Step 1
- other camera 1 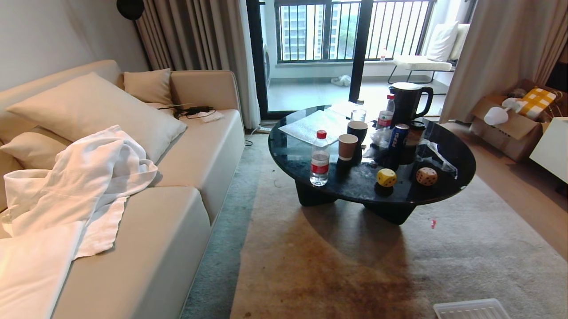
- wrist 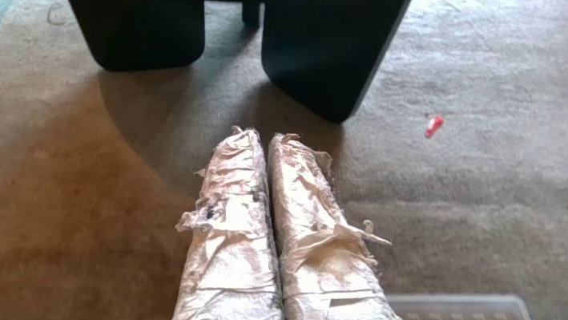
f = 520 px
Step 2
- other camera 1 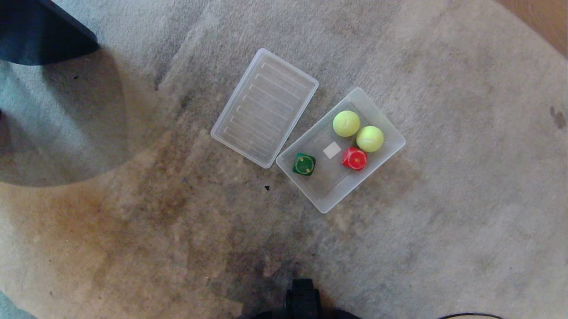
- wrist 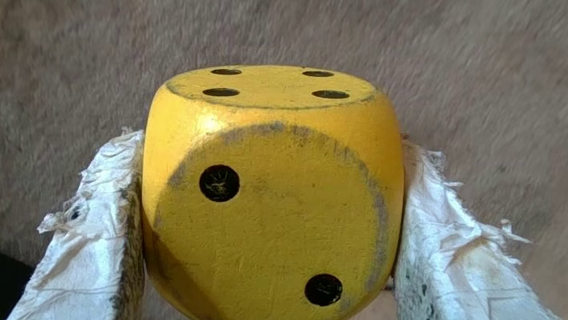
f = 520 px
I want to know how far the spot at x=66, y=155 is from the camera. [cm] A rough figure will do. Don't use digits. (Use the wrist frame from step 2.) Forty-seven centimetres
